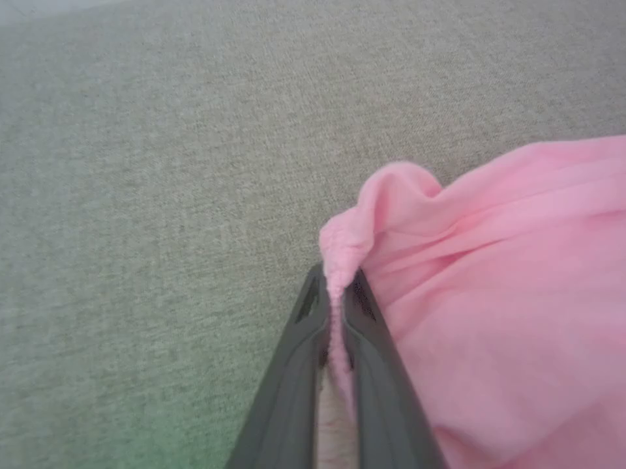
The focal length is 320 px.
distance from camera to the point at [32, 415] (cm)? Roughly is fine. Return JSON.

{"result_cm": 10}

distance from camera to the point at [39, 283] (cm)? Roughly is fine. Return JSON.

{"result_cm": 12}

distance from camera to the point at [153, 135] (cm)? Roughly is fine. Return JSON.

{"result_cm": 15}

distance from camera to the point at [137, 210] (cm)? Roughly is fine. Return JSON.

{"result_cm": 13}

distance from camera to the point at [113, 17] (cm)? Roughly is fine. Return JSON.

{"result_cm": 19}

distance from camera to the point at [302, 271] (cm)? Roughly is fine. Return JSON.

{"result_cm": 11}

